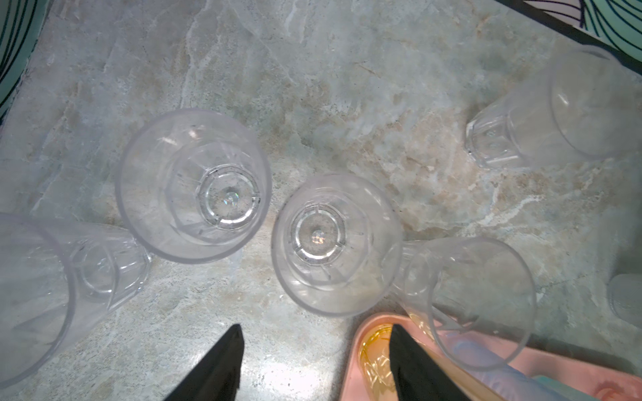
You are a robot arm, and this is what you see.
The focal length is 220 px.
I'd like the distance from the camera to the surface at (292, 159).
About 23.0 centimeters.

I'd like the distance from the camera to the surface at (143, 82).
About 21.1 centimeters.

I'd like the distance from the camera to the surface at (467, 111).
About 25.9 centimeters.

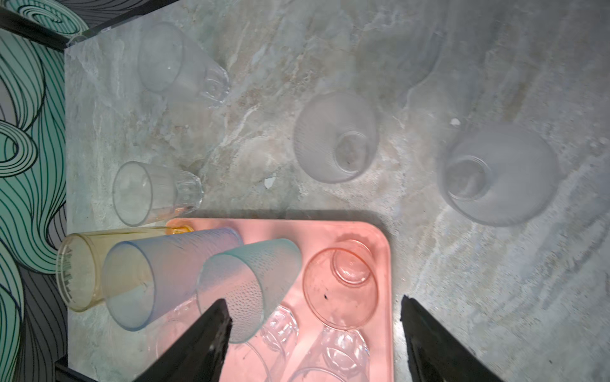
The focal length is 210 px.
I'd like the distance from the camera to the surface at (155, 154).
About 39.5 centimeters.

I'd like the distance from the camera to the surface at (418, 26).
About 25.3 centimeters.

I'd like the distance from the camera to the surface at (486, 178).
About 23.0 centimeters.

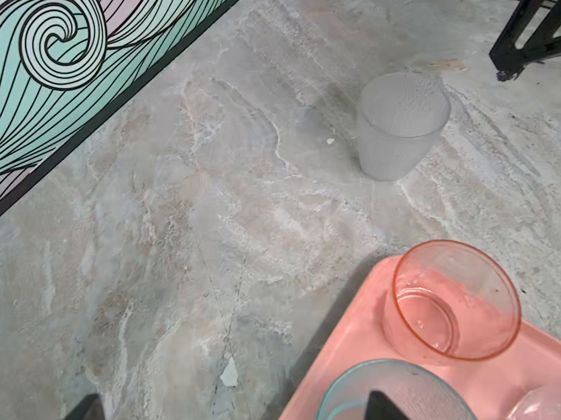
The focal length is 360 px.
I'd like the distance from the camera to the surface at (91, 242).
About 36.3 centimeters.

I'd like the distance from the camera to the surface at (334, 15).
About 51.7 centimeters.

I'd like the distance from the camera to the surface at (557, 223).
About 36.4 centimeters.

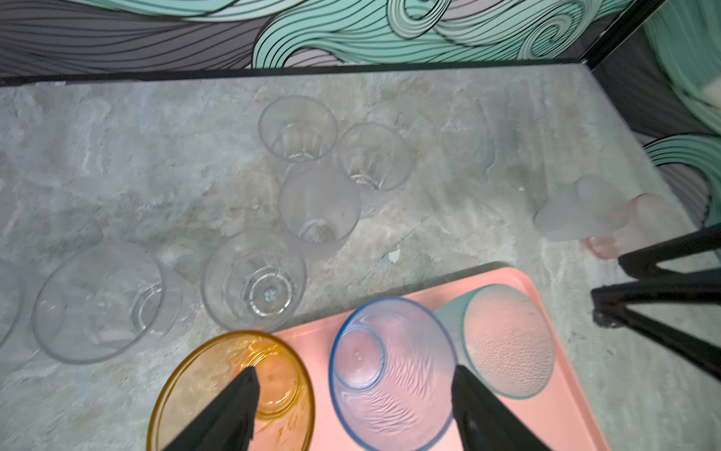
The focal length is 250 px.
I'd like the distance from the camera to the surface at (141, 359).
About 25.5 centimeters.

I'd like the distance from the camera to the surface at (535, 248).
About 37.4 centimeters.

I'd like the distance from the camera to the surface at (221, 173).
About 33.7 centimeters.

